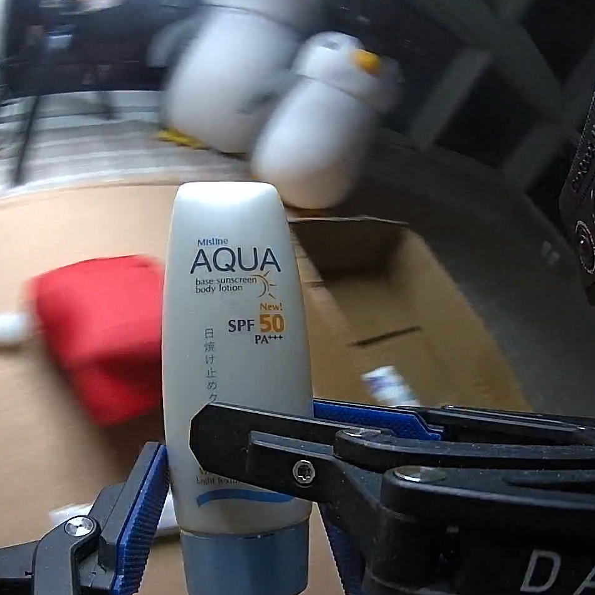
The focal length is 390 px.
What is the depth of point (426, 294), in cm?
35.7
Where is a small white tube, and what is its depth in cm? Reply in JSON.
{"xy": [234, 318], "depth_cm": 11.2}
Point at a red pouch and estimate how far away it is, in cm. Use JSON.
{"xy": [98, 312], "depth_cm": 20.8}
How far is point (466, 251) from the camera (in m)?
0.56
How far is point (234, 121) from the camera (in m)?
0.39
